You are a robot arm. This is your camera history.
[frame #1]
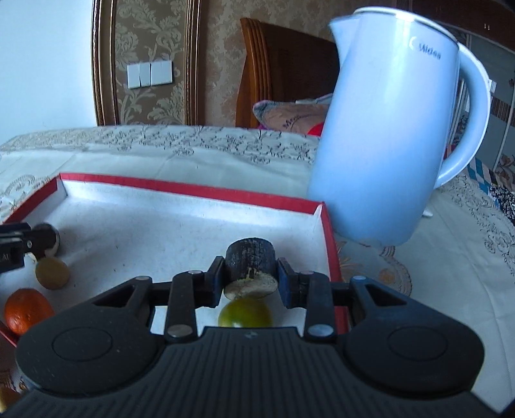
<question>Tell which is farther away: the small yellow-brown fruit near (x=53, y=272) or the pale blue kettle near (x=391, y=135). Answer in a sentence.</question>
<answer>Seen from the camera, of the small yellow-brown fruit near (x=53, y=272) and the pale blue kettle near (x=391, y=135) the further one is the pale blue kettle.</answer>
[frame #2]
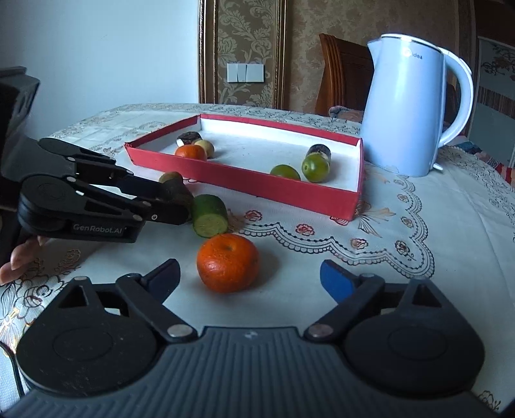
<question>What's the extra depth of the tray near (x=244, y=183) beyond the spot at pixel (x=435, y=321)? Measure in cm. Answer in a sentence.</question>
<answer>The depth offset of the tray near (x=244, y=183) relative to the spot at pixel (x=435, y=321) is 21.4 centimeters.</answer>
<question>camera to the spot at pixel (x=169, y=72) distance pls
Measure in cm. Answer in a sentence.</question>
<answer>Relative to the camera, the spot at pixel (x=169, y=72) sits at a depth of 91.6 centimeters.</answer>
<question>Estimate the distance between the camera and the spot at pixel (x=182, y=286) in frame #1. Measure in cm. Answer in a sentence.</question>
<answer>The depth at the spot at pixel (x=182, y=286) in frame #1 is 8.1 centimeters.</answer>
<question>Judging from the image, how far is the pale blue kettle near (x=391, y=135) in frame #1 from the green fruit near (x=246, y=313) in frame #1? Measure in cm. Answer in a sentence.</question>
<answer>The distance from the pale blue kettle near (x=391, y=135) in frame #1 to the green fruit near (x=246, y=313) in frame #1 is 18.6 centimeters.</answer>
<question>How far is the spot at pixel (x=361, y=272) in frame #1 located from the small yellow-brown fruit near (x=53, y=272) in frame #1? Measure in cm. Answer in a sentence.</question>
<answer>The real-world distance between the spot at pixel (x=361, y=272) in frame #1 and the small yellow-brown fruit near (x=53, y=272) in frame #1 is approximately 26.7 centimeters.</answer>
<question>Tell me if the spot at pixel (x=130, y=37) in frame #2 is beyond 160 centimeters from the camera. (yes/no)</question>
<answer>No.</answer>
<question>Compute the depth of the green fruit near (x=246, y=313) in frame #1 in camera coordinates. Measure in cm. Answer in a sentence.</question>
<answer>The estimated depth of the green fruit near (x=246, y=313) in frame #1 from the camera is 12.5 centimeters.</answer>
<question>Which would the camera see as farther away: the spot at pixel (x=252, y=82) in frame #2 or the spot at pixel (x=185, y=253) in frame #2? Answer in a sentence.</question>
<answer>Comparing how far the spot at pixel (x=252, y=82) in frame #2 and the spot at pixel (x=185, y=253) in frame #2 are from the camera, the farther is the spot at pixel (x=252, y=82) in frame #2.</answer>
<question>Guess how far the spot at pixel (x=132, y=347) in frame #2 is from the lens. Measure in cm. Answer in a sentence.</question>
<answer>The range from the camera to the spot at pixel (x=132, y=347) in frame #2 is 4.6 centimeters.</answer>
